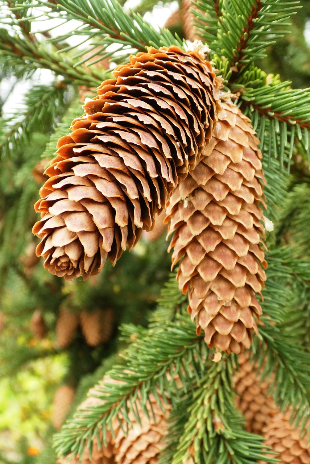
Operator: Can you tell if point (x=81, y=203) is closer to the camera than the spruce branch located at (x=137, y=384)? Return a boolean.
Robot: True
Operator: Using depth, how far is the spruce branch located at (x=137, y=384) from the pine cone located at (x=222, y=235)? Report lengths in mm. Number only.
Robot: 99
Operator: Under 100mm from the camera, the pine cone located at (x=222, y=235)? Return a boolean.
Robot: False
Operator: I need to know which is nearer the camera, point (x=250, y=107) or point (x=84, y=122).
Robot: point (x=84, y=122)
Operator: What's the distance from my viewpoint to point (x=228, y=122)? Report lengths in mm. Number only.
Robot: 257
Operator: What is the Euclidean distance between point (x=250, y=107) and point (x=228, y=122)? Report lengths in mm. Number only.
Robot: 27
